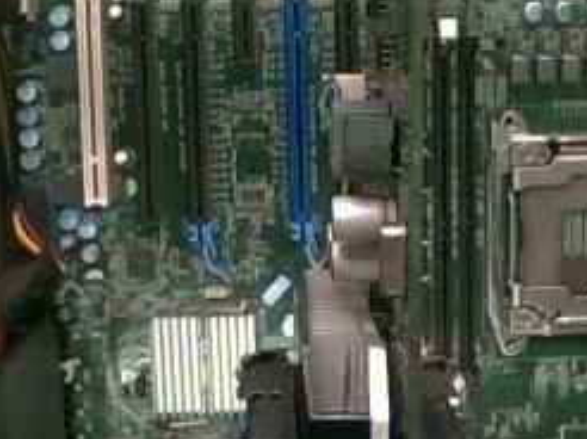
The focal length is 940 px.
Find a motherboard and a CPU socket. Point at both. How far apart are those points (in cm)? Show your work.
Motherboard: at (223, 84), depth ≈ 38.2 cm
CPU socket: at (571, 227), depth ≈ 38.7 cm
Offset across the image ≈ 15.5 cm
Depth offset = 38.7 - 38.2 = 0.5 cm
Straight-line distance = √(offset across the image² + depth offset²) = √(15.5² + 0.5²) = 15.5 cm
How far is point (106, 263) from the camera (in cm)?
38.7
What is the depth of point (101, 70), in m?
0.372
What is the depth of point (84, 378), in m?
0.391
